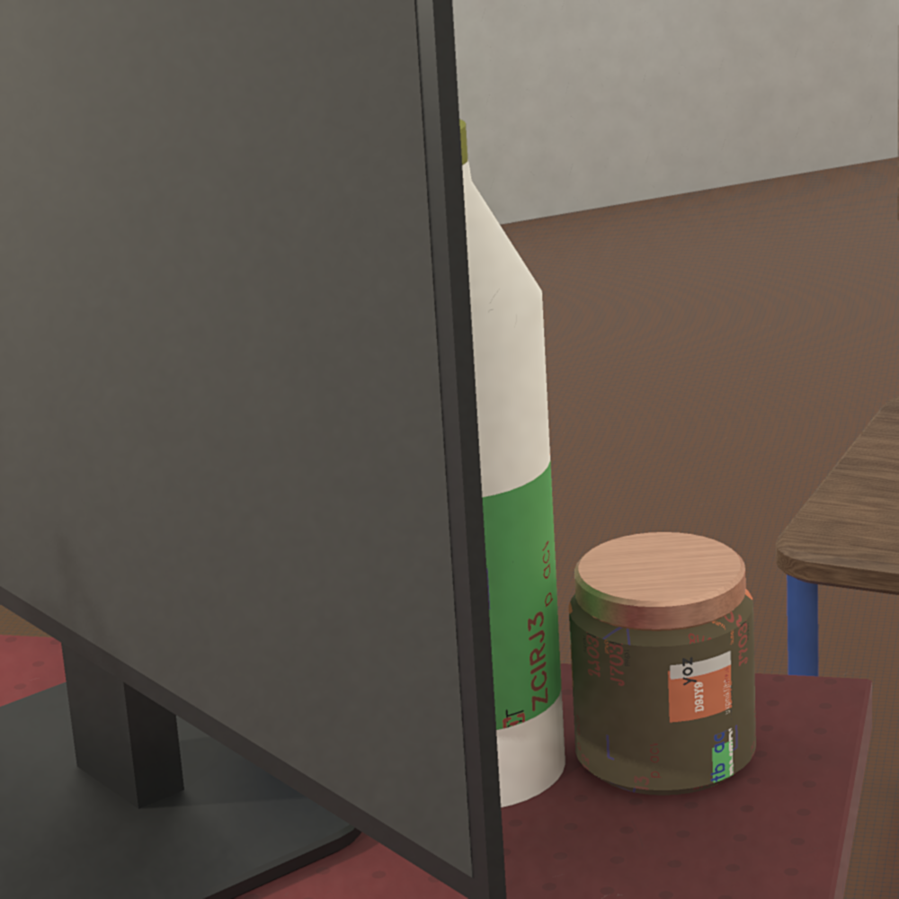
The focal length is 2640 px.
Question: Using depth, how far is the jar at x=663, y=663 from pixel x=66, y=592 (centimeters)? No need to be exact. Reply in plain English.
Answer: The distance separating the jar at x=663, y=663 and pixel x=66, y=592 is roughly 27 centimeters.

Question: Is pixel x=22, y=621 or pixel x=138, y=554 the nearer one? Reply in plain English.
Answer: Of pixel x=22, y=621 and pixel x=138, y=554, the lower depth value goes to pixel x=138, y=554.

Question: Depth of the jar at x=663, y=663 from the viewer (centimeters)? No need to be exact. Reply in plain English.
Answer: The distance between the lens and the jar at x=663, y=663 is 118 centimeters.

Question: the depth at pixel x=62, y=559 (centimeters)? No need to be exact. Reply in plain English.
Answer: Looking through the camera, pixel x=62, y=559 is about 117 centimeters away.

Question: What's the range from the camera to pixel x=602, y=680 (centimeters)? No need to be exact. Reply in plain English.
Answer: The estimated depth of pixel x=602, y=680 from the camera is 119 centimeters.

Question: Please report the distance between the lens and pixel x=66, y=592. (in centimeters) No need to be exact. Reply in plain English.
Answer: The distance from the camera to pixel x=66, y=592 is 118 centimeters.

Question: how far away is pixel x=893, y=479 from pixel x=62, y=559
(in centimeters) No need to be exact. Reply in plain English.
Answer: The actual distance between pixel x=62, y=559 and pixel x=893, y=479 is close to 146 centimeters.

